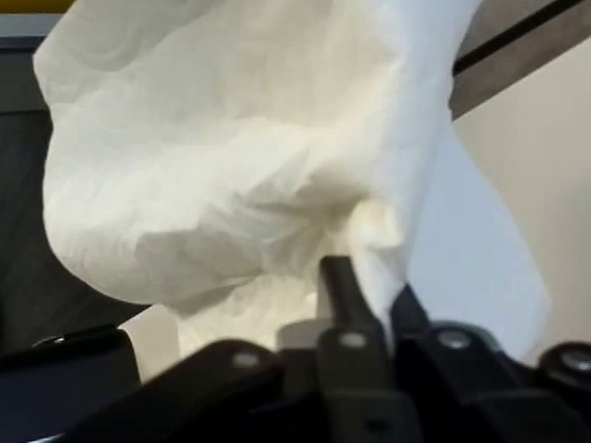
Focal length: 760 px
**Question:** Quick one: depth of the white crumpled paper napkin at (253, 125) in cm?
**Answer:** 18.4

**Question:** I'd like to know the distance between the white crumpled paper napkin at (253, 125) and the surface at (256, 358). (Unit: cm)
**Answer:** 7.8

**Question:** How far is the surface at (9, 51) from me, looking through this camera in cm?
**Answer:** 293.0

